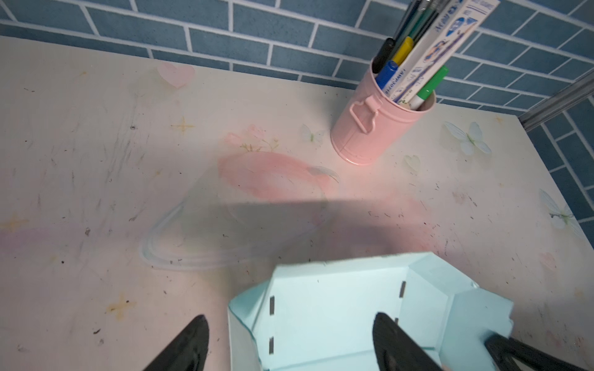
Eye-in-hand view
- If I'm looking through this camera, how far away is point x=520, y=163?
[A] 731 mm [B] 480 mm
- B
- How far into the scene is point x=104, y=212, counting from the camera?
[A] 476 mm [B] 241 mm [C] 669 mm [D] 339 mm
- B
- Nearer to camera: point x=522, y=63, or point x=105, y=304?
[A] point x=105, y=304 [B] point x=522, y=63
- A
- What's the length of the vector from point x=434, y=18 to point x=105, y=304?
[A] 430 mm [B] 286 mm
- A
